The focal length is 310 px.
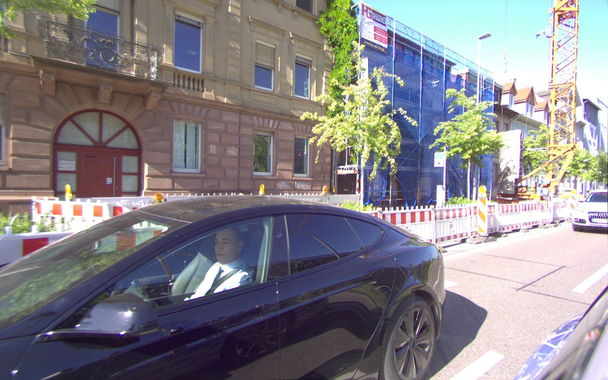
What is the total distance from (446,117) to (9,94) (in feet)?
66.1

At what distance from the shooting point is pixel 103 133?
10487mm

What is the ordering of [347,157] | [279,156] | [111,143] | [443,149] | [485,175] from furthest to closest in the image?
[485,175]
[443,149]
[347,157]
[279,156]
[111,143]

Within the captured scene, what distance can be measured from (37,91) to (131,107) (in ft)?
7.77

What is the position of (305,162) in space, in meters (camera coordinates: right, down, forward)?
(0.28, -1.15, 15.57)

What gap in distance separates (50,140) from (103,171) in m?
1.76

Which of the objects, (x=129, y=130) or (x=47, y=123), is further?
(x=129, y=130)

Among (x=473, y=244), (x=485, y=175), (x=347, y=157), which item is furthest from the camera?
(x=485, y=175)

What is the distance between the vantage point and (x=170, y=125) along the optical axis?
11.1 metres

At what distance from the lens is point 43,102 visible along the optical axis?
8.96 meters

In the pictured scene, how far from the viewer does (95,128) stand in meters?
10.4

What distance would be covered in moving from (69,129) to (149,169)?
2.60 meters

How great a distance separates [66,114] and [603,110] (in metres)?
75.5

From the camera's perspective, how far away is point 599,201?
1199cm

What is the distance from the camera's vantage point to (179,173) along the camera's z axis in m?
11.2

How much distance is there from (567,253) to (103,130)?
13.6 metres

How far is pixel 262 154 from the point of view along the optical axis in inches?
787

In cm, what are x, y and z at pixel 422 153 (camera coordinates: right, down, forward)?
(698, -183, 1795)

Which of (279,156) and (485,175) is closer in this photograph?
(279,156)

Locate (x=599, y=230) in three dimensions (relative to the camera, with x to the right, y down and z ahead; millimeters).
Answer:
(11452, 1611, 12030)

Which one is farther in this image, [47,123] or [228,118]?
[228,118]

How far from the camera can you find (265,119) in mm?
13464

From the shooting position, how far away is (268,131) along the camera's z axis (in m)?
13.8
